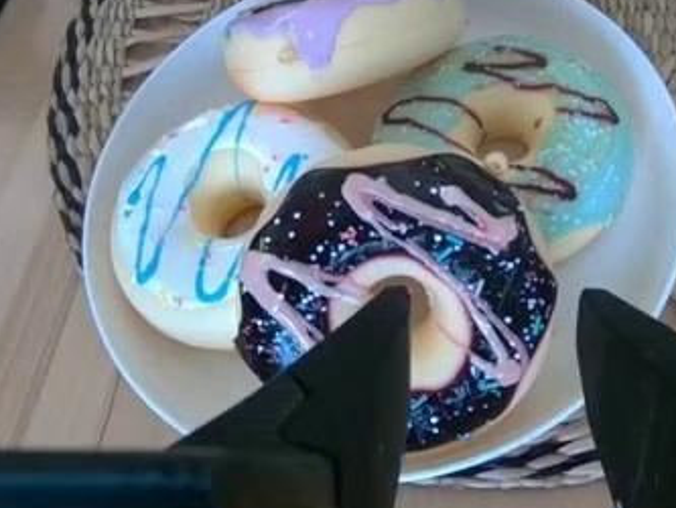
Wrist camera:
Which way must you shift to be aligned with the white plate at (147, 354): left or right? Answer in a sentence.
From the hand's current position, the white plate at (147, 354) is to the left.
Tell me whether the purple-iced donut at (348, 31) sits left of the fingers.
Yes.
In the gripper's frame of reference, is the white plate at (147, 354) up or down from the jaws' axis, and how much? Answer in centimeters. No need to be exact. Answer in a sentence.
The gripper's vertical error to the white plate at (147, 354), expressed in its own frame, is 4 cm down.
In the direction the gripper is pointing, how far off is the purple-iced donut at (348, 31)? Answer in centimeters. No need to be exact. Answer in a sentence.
Looking down the gripper's axis, the fingertips are behind the purple-iced donut at (348, 31) by 11 cm.
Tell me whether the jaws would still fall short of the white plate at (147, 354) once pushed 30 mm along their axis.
Yes.
